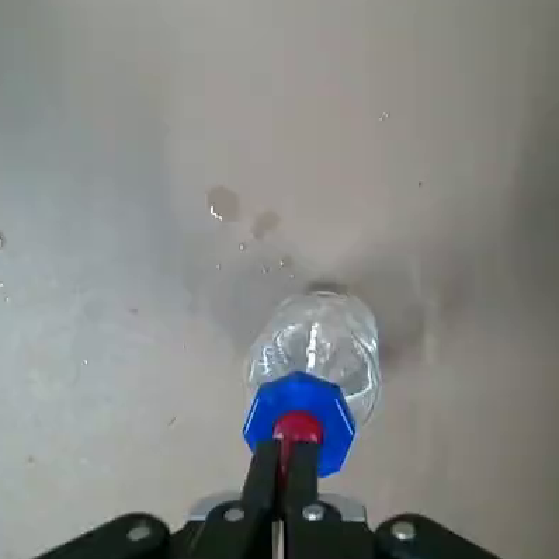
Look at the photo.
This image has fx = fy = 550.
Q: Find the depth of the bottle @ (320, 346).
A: about 219 mm
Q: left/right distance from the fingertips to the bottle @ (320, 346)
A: right: 9 mm
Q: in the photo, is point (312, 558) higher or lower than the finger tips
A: lower
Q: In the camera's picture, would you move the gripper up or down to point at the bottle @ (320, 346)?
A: up
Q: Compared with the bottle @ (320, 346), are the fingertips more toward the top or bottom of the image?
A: bottom
